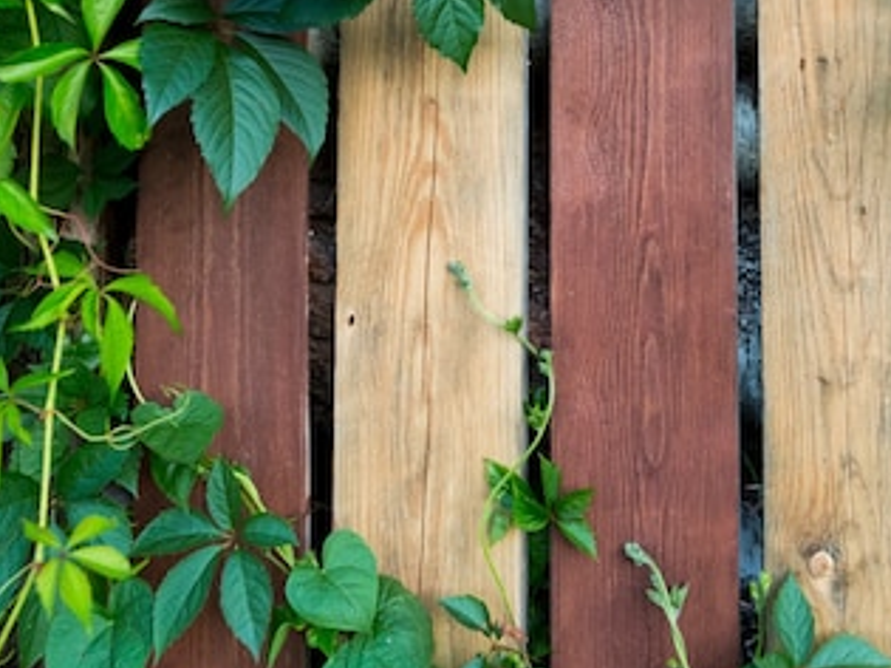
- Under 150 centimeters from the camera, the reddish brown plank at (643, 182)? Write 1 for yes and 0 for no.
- 1
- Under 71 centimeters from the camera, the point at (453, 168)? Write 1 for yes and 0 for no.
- 0
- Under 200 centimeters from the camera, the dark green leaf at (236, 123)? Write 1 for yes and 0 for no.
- 1
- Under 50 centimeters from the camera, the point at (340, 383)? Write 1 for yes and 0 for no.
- 0
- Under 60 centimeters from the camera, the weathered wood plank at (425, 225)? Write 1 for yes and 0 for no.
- 0
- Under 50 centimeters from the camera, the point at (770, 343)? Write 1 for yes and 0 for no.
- 0
